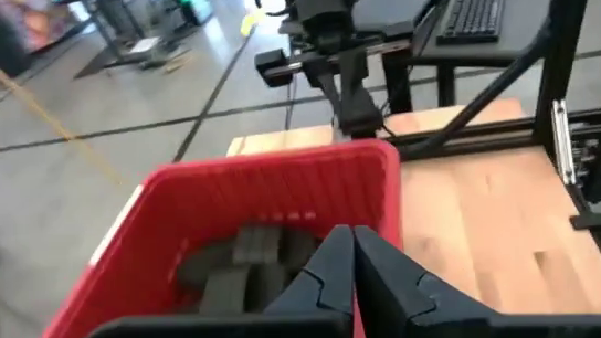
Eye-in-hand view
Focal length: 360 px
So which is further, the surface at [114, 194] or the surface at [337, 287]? surface at [114, 194]
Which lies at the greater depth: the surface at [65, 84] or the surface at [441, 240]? surface at [65, 84]
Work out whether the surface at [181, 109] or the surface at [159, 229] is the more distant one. surface at [181, 109]
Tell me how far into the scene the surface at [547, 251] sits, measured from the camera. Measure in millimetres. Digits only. 533
